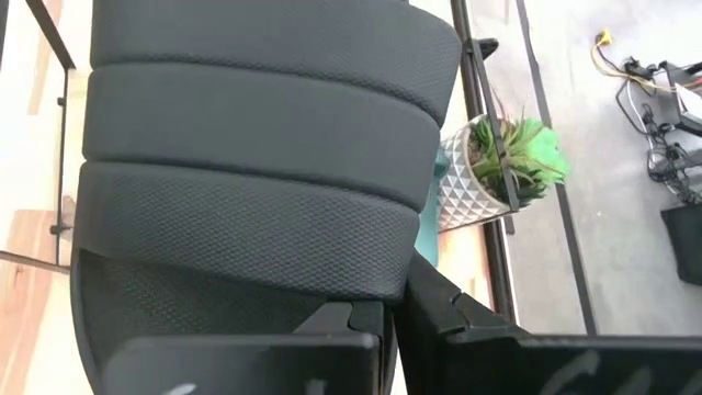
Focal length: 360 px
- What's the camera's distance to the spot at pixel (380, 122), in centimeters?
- 7.5 centimeters
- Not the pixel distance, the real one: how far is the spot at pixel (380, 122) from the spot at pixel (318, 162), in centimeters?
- 1.5 centimeters
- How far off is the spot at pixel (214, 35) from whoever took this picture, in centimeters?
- 7.5 centimeters
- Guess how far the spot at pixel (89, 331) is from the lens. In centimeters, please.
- 8.6 centimeters
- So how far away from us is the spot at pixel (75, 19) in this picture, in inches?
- 16.2 inches
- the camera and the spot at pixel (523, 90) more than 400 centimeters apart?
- no
